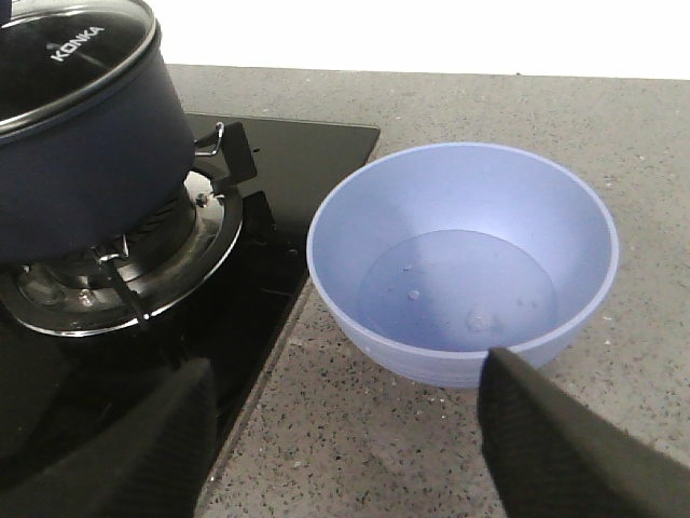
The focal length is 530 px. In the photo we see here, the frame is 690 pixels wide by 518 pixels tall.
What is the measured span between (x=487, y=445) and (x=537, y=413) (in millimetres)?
30

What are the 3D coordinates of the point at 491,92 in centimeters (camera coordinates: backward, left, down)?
(-47.7, -12.8, -14.0)

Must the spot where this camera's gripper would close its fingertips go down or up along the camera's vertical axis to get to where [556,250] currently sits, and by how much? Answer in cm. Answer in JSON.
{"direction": "up", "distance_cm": 3.0}

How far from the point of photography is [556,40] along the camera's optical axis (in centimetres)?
45.9

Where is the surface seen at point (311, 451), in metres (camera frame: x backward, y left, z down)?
(-0.268, 0.019, 0.103)

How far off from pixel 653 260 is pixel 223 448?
270mm

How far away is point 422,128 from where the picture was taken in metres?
0.453

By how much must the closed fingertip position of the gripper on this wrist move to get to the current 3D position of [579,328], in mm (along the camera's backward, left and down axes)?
(-104, -95, 2)

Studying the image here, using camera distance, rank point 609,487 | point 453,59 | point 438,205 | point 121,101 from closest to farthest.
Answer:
point 609,487, point 121,101, point 438,205, point 453,59

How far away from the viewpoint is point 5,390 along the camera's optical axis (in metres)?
0.316

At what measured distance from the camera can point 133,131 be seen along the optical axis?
0.282 meters

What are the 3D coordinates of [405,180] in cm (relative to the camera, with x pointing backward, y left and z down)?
(-31.3, -3.4, -4.0)

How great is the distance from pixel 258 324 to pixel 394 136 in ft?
0.696

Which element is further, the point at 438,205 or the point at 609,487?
the point at 438,205

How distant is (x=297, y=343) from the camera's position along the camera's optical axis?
1.035 ft

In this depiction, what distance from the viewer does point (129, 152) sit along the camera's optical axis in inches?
11.20

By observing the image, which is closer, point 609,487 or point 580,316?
point 609,487

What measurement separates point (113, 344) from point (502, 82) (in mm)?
388

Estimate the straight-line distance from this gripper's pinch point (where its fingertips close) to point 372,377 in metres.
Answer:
0.180

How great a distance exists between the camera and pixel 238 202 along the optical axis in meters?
0.396

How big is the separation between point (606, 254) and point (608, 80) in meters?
0.288

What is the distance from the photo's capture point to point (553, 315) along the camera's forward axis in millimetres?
267

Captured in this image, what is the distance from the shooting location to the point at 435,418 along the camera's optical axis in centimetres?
27.1

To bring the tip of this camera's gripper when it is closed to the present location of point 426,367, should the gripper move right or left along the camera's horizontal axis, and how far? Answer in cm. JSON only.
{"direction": "right", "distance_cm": 3.2}

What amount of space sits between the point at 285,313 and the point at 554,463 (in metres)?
0.261

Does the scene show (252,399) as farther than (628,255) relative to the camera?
No

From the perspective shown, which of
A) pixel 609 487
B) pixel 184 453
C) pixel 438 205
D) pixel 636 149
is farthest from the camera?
pixel 636 149
